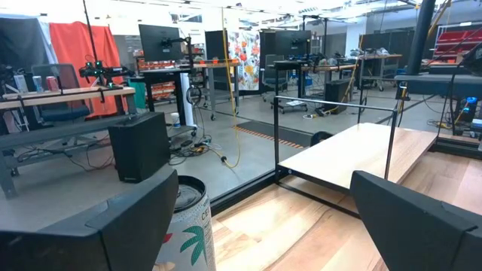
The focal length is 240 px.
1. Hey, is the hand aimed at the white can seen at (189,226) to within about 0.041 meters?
nope
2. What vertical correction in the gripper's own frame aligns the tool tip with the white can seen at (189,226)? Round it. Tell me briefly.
Go 0.06 meters down.
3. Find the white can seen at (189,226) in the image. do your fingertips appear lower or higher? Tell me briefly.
In the image, the fingertips appear higher than the white can seen at (189,226).
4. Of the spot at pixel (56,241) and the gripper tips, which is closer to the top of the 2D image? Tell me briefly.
The gripper tips are closer to the top edge than the spot at pixel (56,241).
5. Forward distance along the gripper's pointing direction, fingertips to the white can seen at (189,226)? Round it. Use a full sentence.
Ignoring sideways offset, the white can seen at (189,226) is ahead of the fingertips along the tool axis by 0.04 meters.
